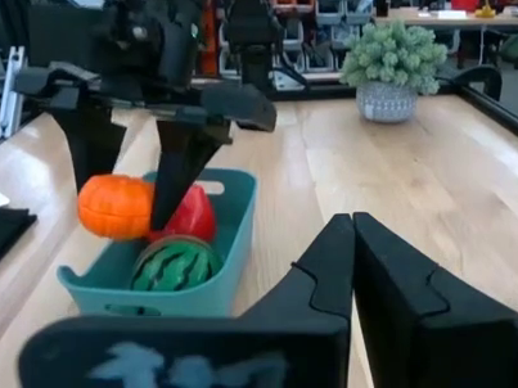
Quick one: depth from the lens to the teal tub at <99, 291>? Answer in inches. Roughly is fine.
9 inches.
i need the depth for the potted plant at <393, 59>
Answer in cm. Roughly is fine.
56 centimetres.
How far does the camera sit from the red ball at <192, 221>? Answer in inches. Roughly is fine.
12 inches.
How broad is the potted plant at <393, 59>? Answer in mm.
138 millimetres.
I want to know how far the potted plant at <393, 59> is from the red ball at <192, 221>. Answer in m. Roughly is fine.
0.37 metres.
